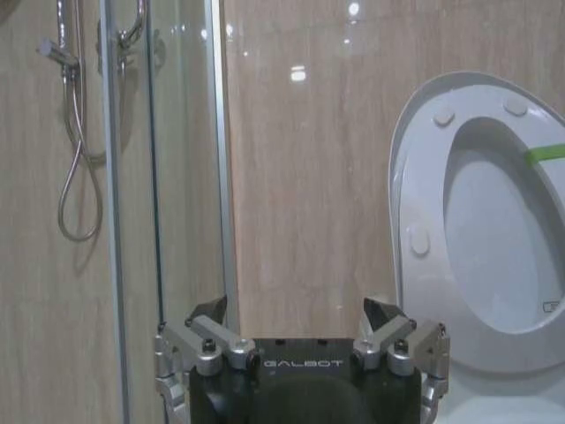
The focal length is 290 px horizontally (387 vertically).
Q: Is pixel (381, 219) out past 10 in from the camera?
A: Yes
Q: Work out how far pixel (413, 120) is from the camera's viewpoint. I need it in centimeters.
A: 58.1 cm
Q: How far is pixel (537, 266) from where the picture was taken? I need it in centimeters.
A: 52.8 cm
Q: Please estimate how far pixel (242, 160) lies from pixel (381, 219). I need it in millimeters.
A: 426 mm
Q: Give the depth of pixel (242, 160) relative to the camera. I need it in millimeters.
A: 859 mm
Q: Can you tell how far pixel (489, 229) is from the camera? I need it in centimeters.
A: 55.2 cm
